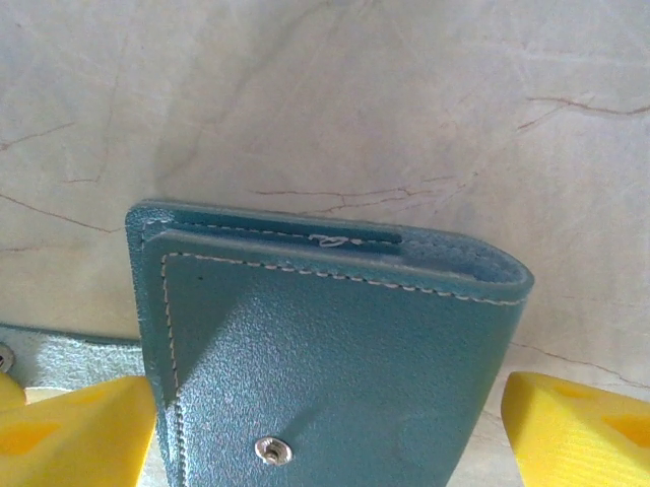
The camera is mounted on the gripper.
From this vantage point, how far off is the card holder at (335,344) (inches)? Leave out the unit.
3.0
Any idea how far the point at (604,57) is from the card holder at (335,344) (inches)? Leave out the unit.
2.7
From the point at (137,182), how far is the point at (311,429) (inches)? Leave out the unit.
2.6
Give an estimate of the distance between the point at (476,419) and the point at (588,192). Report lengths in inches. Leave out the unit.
2.0
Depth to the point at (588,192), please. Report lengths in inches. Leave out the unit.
3.0
